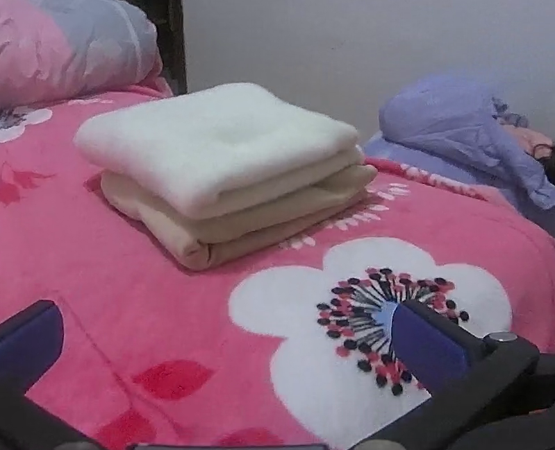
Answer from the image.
Give me the depth of the spot at pixel column 350, row 5. Roughly is fine. 1428 mm.
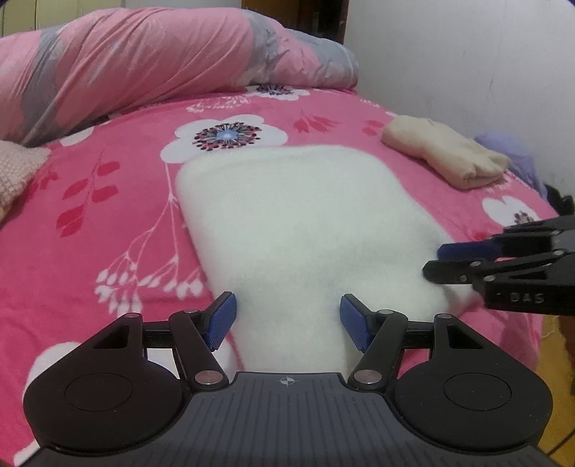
Give me the depth of the spot at pixel column 416, row 229. Roughly is fine. 215 mm.
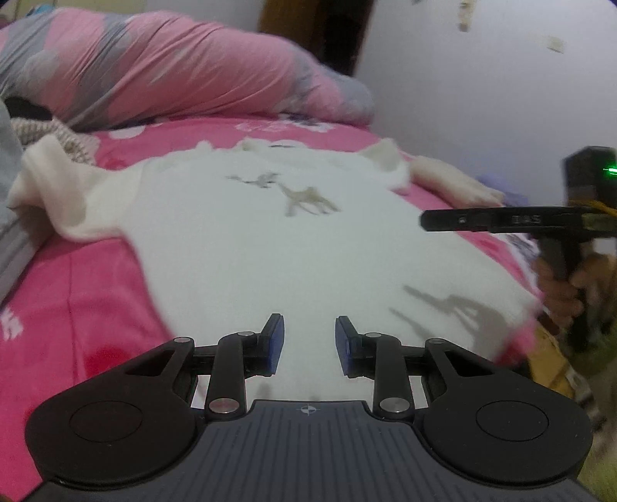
Give me the depth of the spot at pixel column 251, row 277. Roughly is fine. 268 mm.
